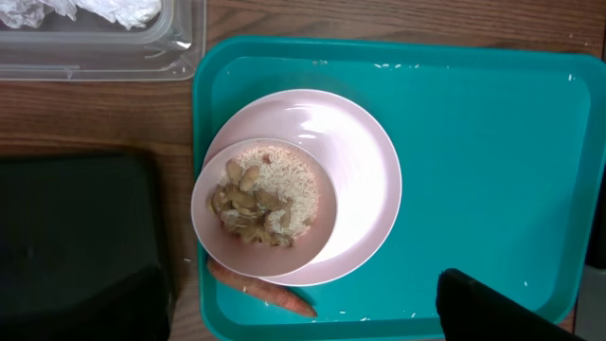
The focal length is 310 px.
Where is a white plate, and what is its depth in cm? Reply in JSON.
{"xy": [312, 118], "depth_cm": 28.5}
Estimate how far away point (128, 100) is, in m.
0.27
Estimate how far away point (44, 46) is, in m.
0.25
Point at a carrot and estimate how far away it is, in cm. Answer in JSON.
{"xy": [270, 293], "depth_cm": 29.8}
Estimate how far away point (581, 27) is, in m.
0.31
